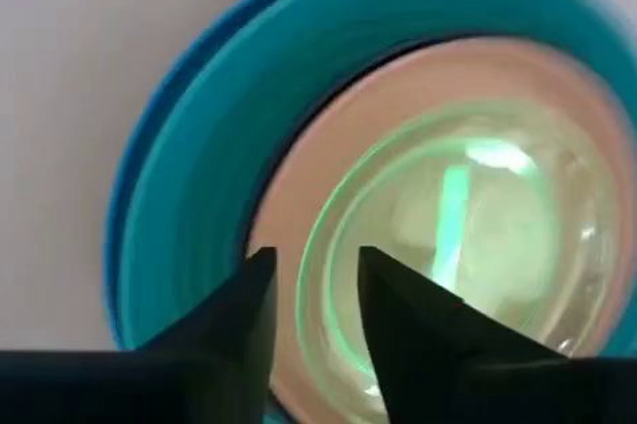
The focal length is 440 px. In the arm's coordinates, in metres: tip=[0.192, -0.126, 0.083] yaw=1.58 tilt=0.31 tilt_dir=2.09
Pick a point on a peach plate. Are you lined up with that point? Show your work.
Peach plate: at (285, 197)
Going straight down, the gripper lands at: (258, 208)
Gap right in the picture: about 0.010 m
Gap up in the picture: about 0.004 m
Picture right, in the arm's axes = (cos(yaw), sin(yaw)) = (cos(1.58), sin(1.58)) = (-0.009, 1.000)
Picture up, in the arm's axes = (-sin(yaw), cos(yaw)) = (-1.000, -0.009)
Move = gap right * picture right + gap up * picture up = 0.010 * (-0.009, 1.000) + 0.004 * (-1.000, -0.009) = (-0.004, 0.010) m
Goal = tip + move = (0.192, -0.126) + (-0.004, 0.010) = (0.188, -0.116) m
Distance to move = sqrt((-0.004)^2 + 0.010^2) = 0.011 m
Lined up (within 0.02 m)? 0.011 < 0.02, so yes
